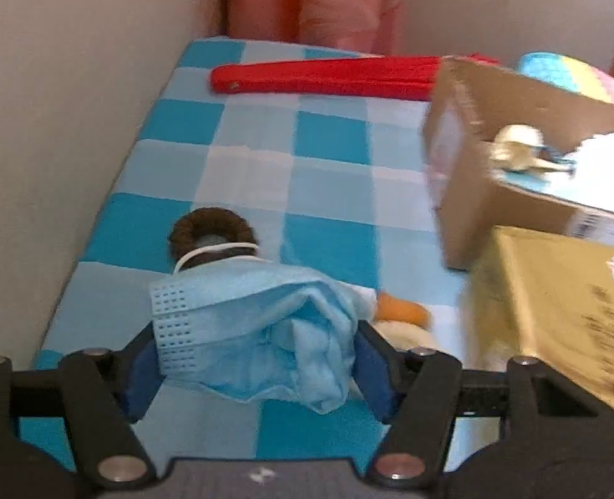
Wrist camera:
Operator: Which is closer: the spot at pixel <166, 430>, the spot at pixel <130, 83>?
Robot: the spot at pixel <166, 430>
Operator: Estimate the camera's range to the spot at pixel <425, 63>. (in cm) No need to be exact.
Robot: roughly 40 cm
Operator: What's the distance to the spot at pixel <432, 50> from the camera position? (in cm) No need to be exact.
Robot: roughly 111 cm
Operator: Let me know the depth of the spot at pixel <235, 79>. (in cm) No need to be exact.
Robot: roughly 36 cm
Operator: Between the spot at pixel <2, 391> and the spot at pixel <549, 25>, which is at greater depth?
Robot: the spot at pixel <549, 25>
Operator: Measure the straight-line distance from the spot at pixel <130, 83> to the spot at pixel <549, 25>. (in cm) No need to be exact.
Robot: roughly 116 cm
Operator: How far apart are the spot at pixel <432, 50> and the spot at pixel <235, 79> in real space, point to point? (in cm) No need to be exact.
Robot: roughly 92 cm
